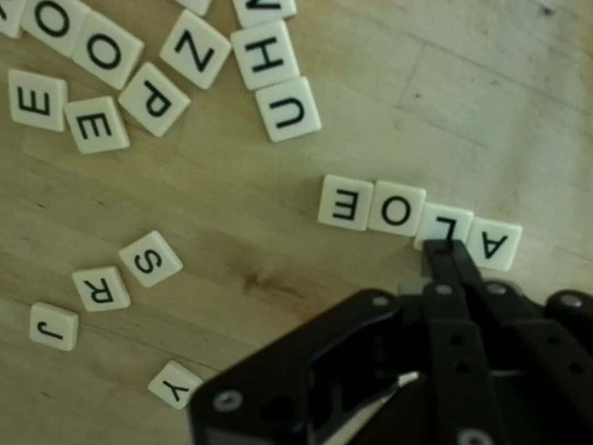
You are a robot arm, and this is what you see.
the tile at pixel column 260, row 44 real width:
19 mm.
